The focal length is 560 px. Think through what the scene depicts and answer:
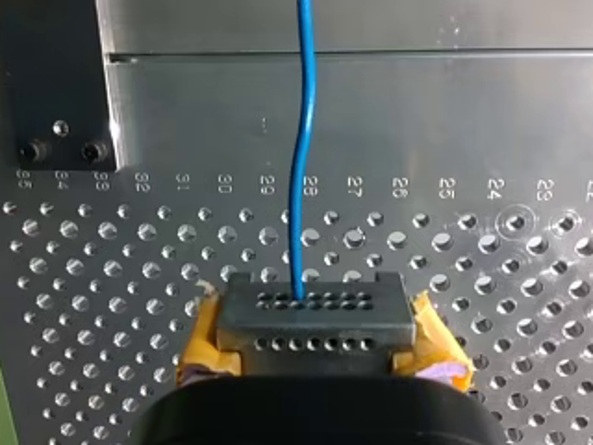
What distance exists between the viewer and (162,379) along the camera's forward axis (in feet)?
0.975

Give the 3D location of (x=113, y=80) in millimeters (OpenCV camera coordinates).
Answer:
(-80, -62, 250)

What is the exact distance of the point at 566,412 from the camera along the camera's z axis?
0.265 metres

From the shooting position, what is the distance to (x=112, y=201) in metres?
0.268

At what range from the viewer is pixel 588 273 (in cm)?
24.4

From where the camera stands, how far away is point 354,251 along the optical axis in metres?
0.257

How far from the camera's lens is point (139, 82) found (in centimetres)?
24.9

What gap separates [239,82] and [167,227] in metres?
0.077

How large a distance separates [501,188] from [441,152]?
30 millimetres

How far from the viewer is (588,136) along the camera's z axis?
0.745 ft

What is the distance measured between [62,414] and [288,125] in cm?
20.8

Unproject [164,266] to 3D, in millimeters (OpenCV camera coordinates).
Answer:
(-65, 21, 274)

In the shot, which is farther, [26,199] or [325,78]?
[26,199]

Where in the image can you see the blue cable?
(306, 139)

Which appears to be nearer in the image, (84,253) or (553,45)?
(553,45)

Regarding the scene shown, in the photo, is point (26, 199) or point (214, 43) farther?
point (26, 199)

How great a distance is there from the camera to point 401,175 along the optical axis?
0.800 ft

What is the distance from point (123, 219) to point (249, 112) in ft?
0.270
